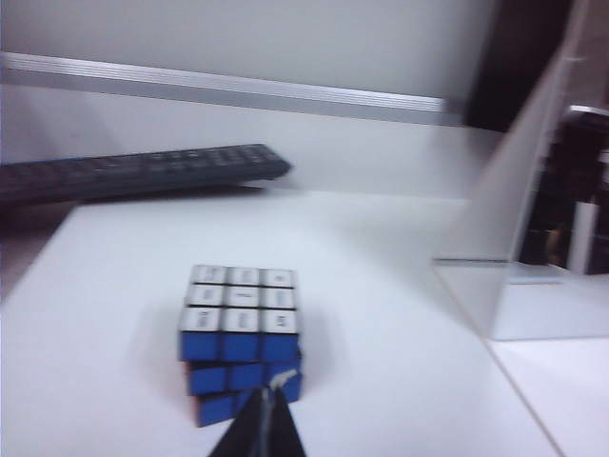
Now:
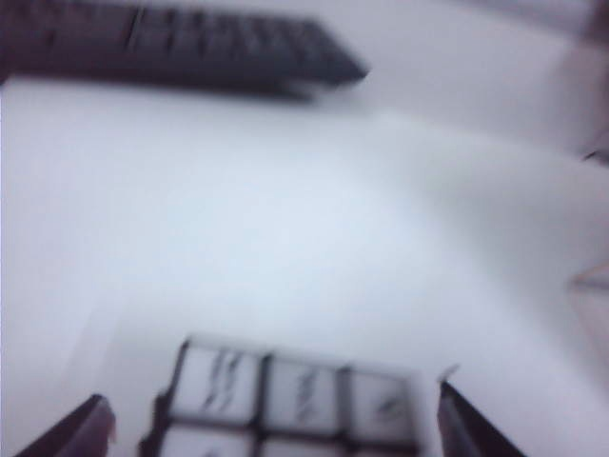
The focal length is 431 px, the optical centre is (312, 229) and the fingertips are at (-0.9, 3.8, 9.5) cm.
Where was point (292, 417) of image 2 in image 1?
[240, 281]
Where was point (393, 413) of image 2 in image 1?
[283, 279]
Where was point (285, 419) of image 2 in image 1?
[237, 282]
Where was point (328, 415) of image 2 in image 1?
[255, 280]
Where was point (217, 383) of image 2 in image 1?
[208, 274]
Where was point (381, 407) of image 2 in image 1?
[278, 277]
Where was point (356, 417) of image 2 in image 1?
[267, 280]
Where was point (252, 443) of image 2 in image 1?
[224, 287]
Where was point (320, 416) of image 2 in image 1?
[251, 281]
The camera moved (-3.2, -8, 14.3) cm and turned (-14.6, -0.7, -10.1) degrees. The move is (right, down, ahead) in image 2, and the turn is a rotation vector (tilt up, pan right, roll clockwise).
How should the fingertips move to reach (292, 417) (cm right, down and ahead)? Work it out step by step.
Same point in image 1: (240, 281)
Lens distortion: small
Without the rotation = (240, 281) rotated by (14.6, 0.7, 10.1) degrees = (247, 158)
Parallax in y = 158 - 417 = -259 px
Pixels from centre = 158 - 229 = -71 px
Depth = (focal length * move down - pixels from centre * move ahead) / parallax = (431 * (-8) - (-71) * 14.3) / (-259) = (-3448 - (-1015.3)) / (-259) = -2432.7 / (-259) = 9.4 cm
Right of the camera = (x - centre x) * depth / focal length = (292 - 312) * 9.4 / 431 = -0.4 cm
Down from the camera = (y - centre y) * depth / focal length = (417 - 229) * 9.4 / 431 = 4.1 cm
From the fingertips = (right, down, depth) - fingertips = (-0.4, 4.1, 9.4) - (-0.9, 3.8, 9.5) = (0.5, 0.3, -0.1) cm
Would the fingertips close on that exact spot? yes
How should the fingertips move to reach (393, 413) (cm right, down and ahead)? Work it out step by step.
Same point in image 1: (283, 279)
Lens distortion: small
Without the rotation = (283, 279) rotated by (14.6, 0.7, 10.1) degrees = (290, 164)
Parallax in y = 164 - 413 = -249 px
Pixels from centre = 164 - 229 = -65 px
Depth = (focal length * move down - pixels from centre * move ahead) / parallax = (431 * (-8) - (-65) * 14.3) / (-249) = (-3448 - (-929.5)) / (-249) = -2518.5 / (-249) = 10.1 cm
Right of the camera = (x - centre x) * depth / focal length = (393 - 312) * 10.1 / 431 = 1.9 cm
Down from the camera = (y - centre y) * depth / focal length = (413 - 229) * 10.1 / 431 = 4.3 cm
From the fingertips = (right, down, depth) - fingertips = (1.9, 4.3, 10.1) - (-0.9, 3.8, 9.5) = (2.8, 0.5, 0.6) cm
Would the fingertips close on that exact spot? maybe
